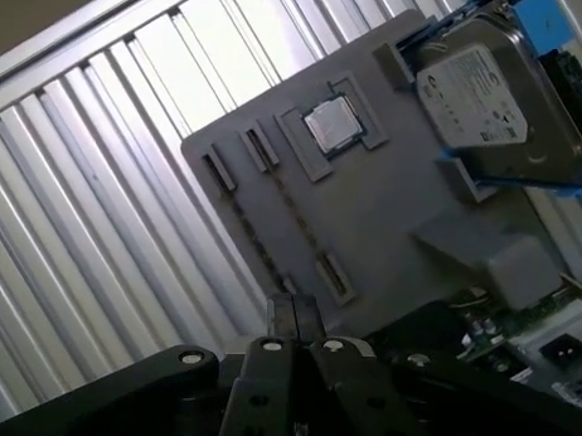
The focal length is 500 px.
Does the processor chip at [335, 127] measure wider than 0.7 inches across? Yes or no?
Yes
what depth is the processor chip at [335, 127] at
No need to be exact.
14 inches
